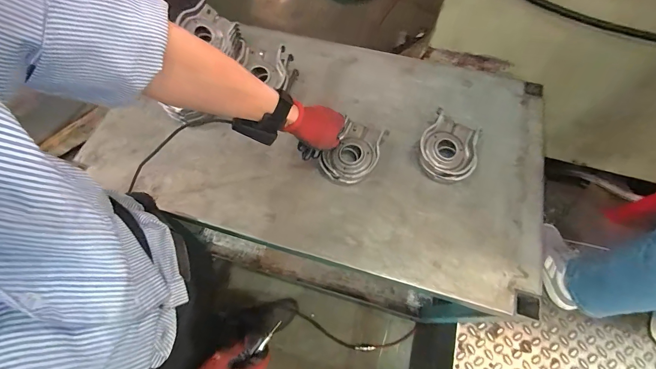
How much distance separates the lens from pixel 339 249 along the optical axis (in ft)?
1.740

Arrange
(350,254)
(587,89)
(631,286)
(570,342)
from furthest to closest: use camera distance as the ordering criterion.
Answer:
(570,342) → (587,89) → (631,286) → (350,254)

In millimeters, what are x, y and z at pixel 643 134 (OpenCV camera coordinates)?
(804, -126, 776)

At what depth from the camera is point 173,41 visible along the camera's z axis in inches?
12.58

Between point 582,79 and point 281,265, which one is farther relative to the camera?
point 281,265

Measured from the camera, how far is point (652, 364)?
82.2 centimetres

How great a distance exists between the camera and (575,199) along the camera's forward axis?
1.036 m

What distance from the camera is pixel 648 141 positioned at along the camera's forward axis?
788mm

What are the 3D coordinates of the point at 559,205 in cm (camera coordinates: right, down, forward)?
(80.6, 7.3, 106.1)

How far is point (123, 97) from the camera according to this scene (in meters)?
0.295

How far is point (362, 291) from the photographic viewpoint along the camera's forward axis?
1.061 metres

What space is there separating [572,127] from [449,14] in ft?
1.617

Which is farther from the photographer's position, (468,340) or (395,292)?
(395,292)

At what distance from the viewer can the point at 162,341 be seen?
0.350m

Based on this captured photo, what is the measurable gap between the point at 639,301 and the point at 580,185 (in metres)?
0.512

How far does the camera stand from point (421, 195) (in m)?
0.566

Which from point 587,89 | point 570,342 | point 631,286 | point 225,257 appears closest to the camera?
point 631,286

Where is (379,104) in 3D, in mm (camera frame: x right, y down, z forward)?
(111, -171, 655)

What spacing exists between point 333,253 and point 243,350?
0.198 metres

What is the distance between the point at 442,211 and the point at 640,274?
1.459ft

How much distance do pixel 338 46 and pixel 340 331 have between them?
0.987m

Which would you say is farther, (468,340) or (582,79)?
(468,340)

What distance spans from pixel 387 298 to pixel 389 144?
66.2 centimetres
